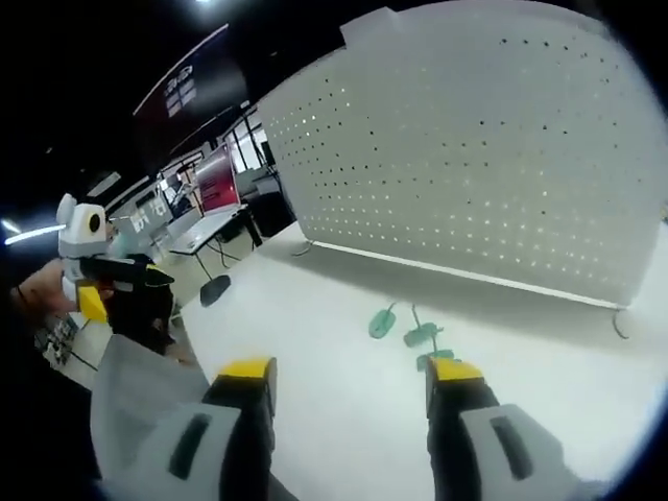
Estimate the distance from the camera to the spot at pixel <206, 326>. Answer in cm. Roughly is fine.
39 centimetres
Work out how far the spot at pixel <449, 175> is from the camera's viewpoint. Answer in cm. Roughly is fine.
25 centimetres
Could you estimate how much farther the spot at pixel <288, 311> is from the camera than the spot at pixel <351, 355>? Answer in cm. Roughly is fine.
10 centimetres
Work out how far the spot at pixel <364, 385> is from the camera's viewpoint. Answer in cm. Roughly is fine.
22 centimetres
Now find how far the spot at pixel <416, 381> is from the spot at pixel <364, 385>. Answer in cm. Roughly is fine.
6 centimetres
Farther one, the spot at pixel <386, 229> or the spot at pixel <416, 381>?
the spot at pixel <386, 229>
